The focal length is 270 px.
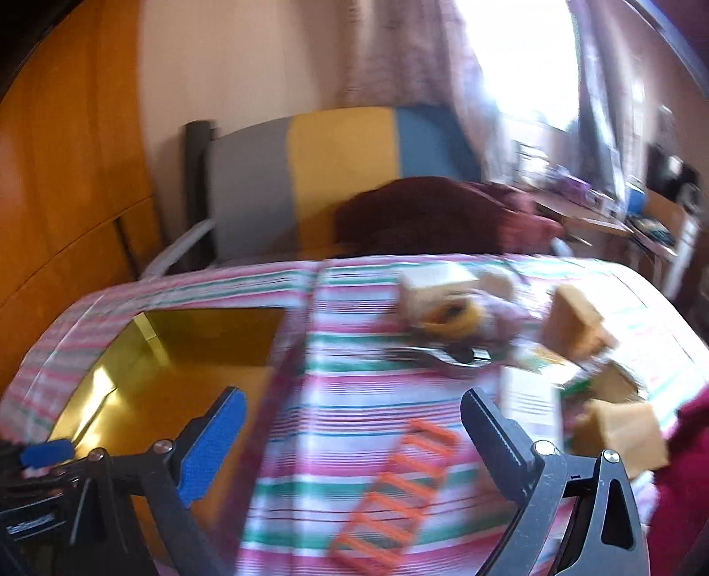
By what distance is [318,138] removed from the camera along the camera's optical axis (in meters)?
0.847

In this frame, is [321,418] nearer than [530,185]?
Yes

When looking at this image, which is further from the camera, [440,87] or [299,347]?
[440,87]

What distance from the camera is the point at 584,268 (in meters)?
0.450

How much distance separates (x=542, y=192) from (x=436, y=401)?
1.331m

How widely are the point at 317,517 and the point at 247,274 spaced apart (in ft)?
1.421

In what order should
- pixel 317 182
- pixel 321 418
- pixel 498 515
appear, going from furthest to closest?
1. pixel 317 182
2. pixel 321 418
3. pixel 498 515

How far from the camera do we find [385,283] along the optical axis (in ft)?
1.410

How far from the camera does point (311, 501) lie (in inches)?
6.78

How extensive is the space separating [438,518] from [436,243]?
24.79 inches

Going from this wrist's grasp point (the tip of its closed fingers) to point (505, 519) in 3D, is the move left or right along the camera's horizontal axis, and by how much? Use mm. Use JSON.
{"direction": "right", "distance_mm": 120}

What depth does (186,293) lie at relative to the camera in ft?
1.508

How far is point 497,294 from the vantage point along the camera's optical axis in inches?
14.13

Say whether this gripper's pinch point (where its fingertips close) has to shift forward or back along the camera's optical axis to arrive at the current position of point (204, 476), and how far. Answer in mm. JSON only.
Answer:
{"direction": "back", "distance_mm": 62}

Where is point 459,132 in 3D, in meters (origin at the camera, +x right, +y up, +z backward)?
(0.400, 0.667, -0.803)

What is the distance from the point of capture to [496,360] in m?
0.286

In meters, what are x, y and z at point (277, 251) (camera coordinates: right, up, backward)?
(-0.297, 0.233, -1.025)

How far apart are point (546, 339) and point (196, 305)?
1.795 ft

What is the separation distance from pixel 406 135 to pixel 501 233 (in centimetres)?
57.3

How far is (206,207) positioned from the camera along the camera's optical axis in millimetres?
1010

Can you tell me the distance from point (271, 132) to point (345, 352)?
3.121ft

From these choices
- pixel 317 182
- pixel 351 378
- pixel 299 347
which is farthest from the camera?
pixel 317 182

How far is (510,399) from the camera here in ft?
0.598

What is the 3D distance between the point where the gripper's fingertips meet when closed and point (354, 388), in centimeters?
14.6

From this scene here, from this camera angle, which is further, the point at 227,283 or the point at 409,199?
the point at 409,199

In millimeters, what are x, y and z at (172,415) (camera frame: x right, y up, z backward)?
(-205, -119, -242)

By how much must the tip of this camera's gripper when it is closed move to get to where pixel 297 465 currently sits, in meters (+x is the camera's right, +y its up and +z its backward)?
(-0.047, -0.093, -0.068)
